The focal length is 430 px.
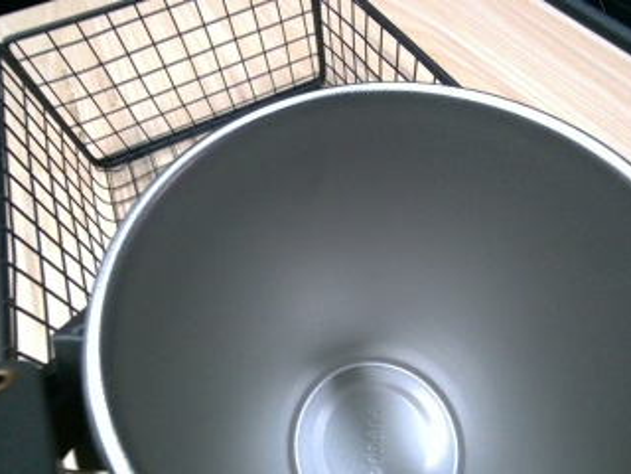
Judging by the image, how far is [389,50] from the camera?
27.9cm

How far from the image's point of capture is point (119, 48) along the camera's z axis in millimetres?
314

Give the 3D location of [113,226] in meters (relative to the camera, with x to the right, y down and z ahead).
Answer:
(-0.103, -0.006, 0.222)

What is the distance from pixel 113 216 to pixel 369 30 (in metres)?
0.21

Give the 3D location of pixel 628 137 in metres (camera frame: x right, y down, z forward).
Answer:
(0.164, -0.052, 0.218)

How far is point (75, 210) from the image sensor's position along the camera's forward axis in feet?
0.75

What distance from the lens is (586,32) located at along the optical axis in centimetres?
26.9

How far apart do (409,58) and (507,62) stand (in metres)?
0.06

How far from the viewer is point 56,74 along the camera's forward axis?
0.30 meters

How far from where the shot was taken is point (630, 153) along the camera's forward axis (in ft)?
0.70

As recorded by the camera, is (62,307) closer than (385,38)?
Yes

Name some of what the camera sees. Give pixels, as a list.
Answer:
- cup (407, 297)

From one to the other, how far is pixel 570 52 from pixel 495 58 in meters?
0.05

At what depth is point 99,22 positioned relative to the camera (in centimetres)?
33.7

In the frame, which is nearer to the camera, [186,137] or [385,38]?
[186,137]

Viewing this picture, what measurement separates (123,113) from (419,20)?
20.7cm

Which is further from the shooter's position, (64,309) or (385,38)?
(385,38)

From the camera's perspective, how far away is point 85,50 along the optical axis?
1.037ft
